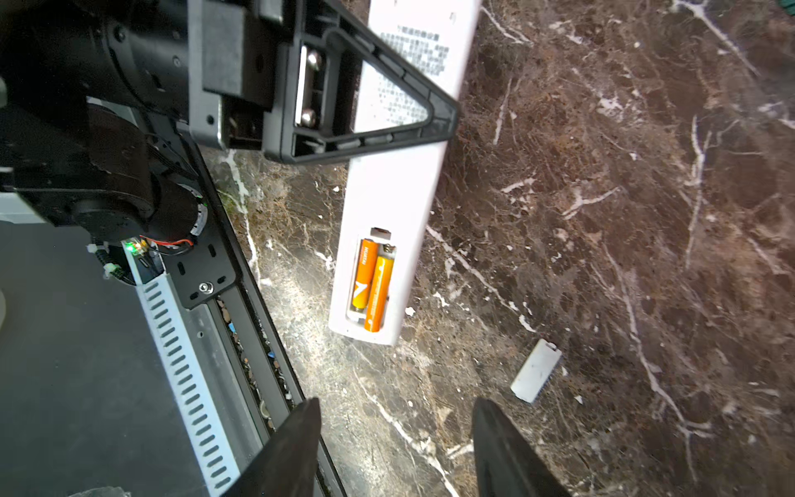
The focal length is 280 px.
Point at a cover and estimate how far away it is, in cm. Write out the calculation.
Position in the image: (536, 370)
Edges: (519, 398), (553, 343)
Span in the image = √((553 - 519)² + (398 - 343)²) = 65 px
True span ≈ 6.3 cm
Distance = focal length · true span / span in the image = 280 · 6.3 / 65 = 27.1 cm
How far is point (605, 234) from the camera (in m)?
0.310
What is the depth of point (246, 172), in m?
0.347
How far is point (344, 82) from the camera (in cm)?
13.7
